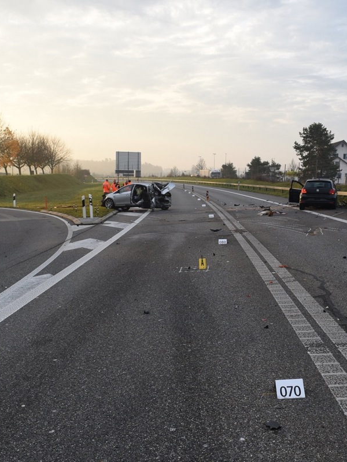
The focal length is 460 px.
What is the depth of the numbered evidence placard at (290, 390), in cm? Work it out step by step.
Opposite edges: (275, 388), (304, 388)
Physical span ≈ 21.6 cm
Span in the image = 304 − 275 = 29 px
Distance from the camera = focal length × physical span / span in the image = 460 × 21.6 / 29 = 342.6 cm
